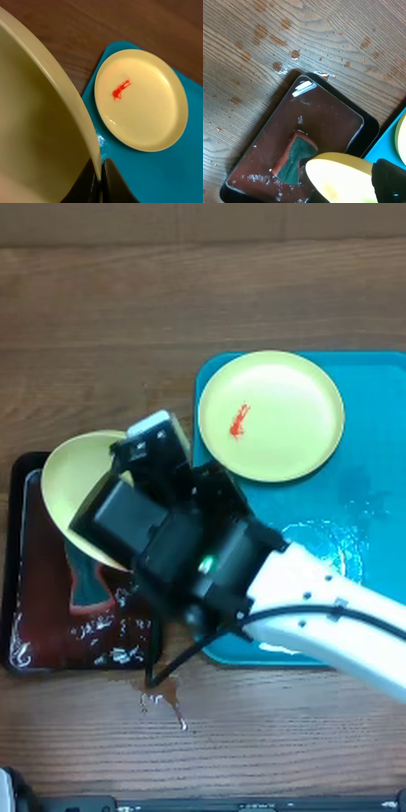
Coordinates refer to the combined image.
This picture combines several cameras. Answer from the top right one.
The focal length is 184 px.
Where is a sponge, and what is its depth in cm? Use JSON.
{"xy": [295, 158], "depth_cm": 33.2}
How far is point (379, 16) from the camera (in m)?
0.330
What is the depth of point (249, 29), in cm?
29.9
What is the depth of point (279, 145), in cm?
34.7
